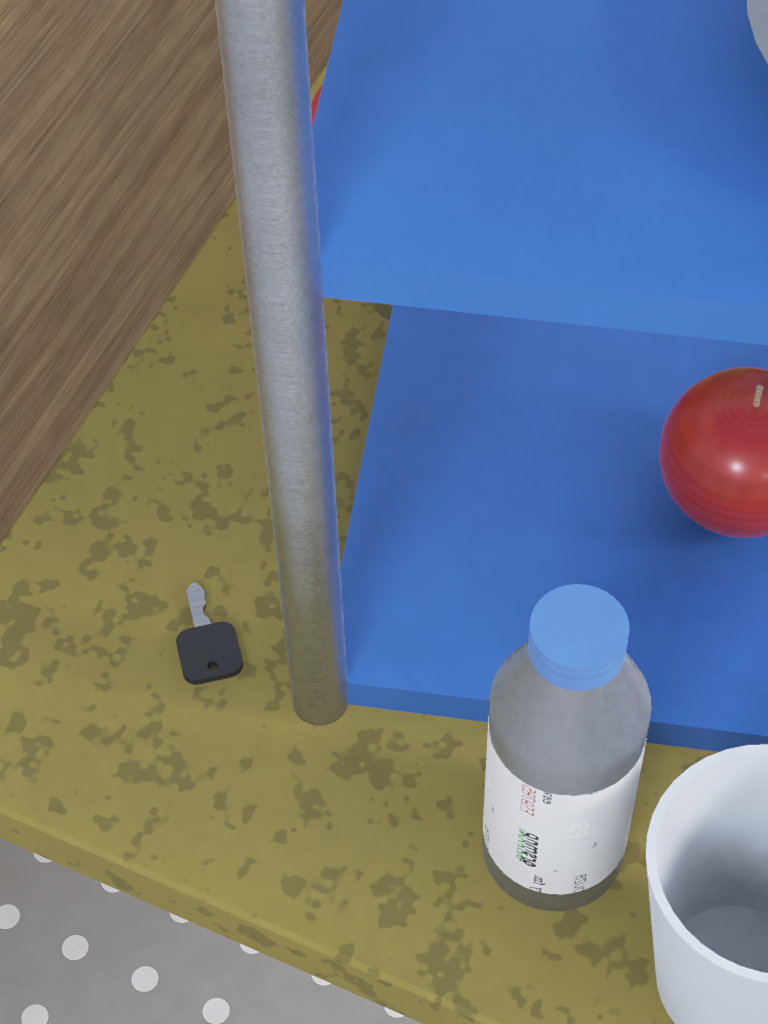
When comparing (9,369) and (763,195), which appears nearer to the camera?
(763,195)

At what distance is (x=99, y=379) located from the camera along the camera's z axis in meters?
1.50

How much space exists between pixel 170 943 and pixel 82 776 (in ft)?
2.64

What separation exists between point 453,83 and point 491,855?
0.28 metres

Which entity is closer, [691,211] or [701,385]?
[691,211]

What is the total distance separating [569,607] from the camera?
61.6 cm

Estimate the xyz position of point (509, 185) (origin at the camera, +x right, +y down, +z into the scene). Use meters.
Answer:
(0.036, -0.093, 0.578)

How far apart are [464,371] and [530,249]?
0.28 meters

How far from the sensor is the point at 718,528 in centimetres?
77.0

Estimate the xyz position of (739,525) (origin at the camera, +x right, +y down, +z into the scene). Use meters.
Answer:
(0.134, 0.005, 0.763)

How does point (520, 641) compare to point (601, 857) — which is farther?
point (520, 641)

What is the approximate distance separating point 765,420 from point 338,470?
0.18 m

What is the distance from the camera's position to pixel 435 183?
57.9cm

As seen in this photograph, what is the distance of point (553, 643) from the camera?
609 mm

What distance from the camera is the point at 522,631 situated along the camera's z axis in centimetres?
77.1

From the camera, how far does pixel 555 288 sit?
22.01 inches

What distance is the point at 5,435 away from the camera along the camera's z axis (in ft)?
4.54
